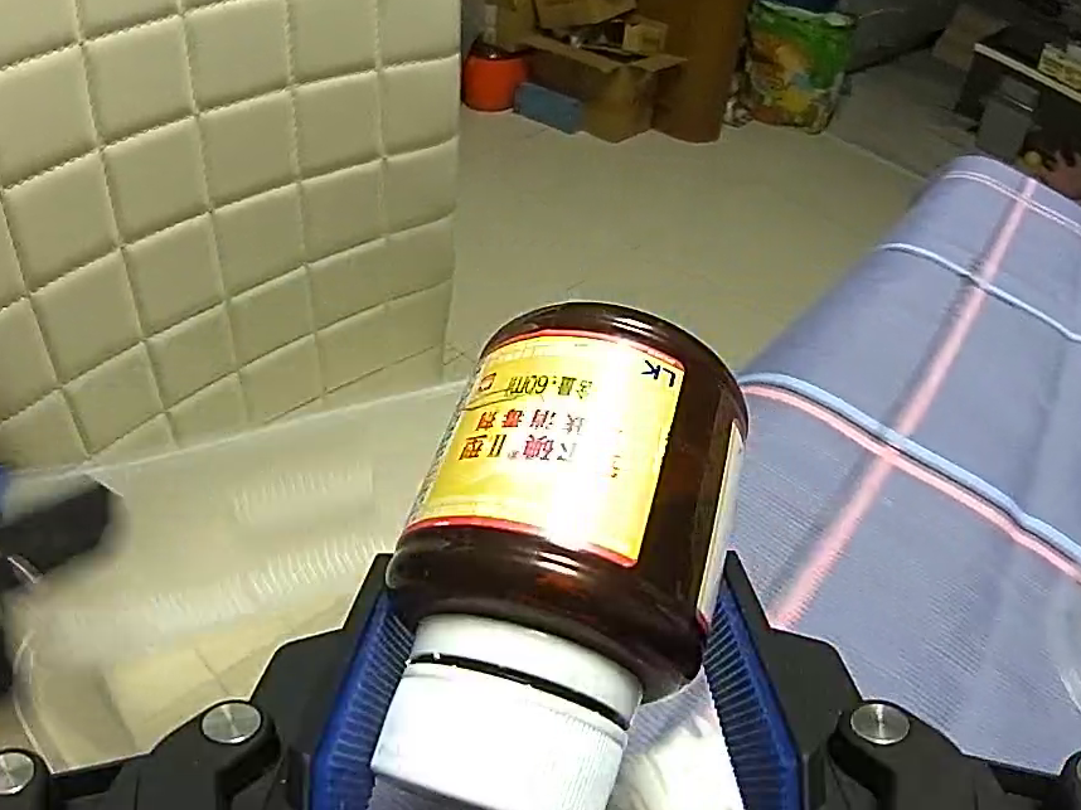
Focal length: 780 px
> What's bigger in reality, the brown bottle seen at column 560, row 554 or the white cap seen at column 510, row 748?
brown bottle
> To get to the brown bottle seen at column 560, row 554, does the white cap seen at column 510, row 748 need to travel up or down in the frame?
up
